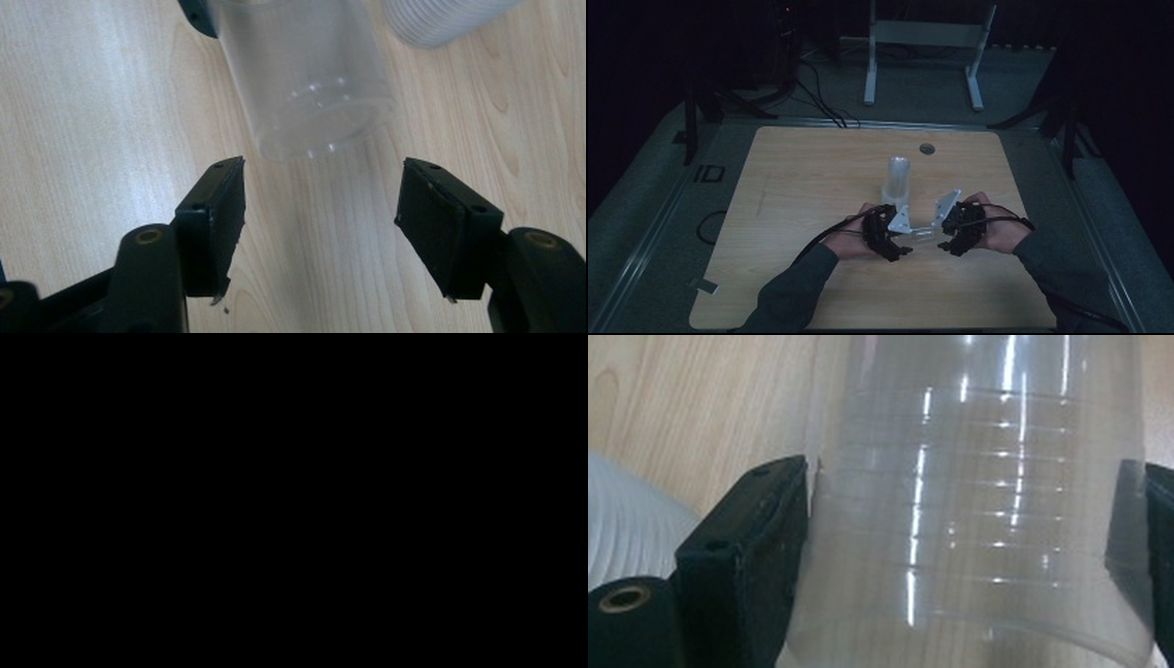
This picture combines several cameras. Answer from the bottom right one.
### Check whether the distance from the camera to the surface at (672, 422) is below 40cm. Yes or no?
Yes.

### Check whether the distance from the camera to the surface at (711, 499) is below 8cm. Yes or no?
No.

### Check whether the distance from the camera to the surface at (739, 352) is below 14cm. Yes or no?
No.

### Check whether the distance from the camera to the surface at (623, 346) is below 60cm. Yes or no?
Yes.

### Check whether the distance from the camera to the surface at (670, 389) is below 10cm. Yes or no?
No.

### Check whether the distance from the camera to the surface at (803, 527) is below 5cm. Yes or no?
No.

